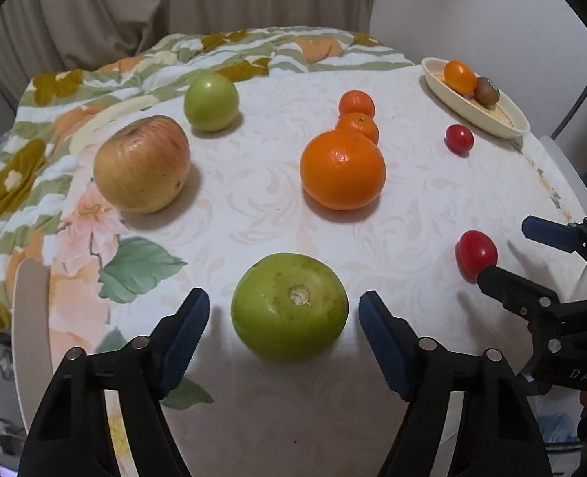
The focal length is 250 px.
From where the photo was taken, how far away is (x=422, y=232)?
0.541 ft

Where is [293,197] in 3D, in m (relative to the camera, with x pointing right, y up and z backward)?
(0.000, 0.029, -0.176)

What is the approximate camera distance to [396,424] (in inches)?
4.08

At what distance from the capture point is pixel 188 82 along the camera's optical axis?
1.869 ft

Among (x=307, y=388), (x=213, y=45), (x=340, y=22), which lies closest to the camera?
(x=307, y=388)

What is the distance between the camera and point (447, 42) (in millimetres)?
639

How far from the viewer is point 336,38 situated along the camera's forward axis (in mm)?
768

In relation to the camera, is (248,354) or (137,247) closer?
(248,354)

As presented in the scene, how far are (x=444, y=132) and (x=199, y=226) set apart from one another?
271mm

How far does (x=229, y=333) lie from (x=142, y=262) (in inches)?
3.06

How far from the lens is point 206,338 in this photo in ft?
0.42

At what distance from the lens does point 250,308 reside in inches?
3.72

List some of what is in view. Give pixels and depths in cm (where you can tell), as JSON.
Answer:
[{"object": "reddish-yellow apple", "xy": [142, 164], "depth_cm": 12.2}, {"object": "smaller green apple", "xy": [210, 103], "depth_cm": 18.0}, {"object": "big green apple", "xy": [289, 306], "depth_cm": 9.5}, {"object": "bunched-up floral blanket", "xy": [22, 161]}]

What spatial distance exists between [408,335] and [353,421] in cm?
7.0

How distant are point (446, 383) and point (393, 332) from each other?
3.1 centimetres

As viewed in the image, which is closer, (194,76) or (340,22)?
(194,76)

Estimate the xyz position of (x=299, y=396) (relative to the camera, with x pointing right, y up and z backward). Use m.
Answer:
(0.004, -0.084, -0.114)

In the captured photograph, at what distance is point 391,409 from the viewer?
109 millimetres
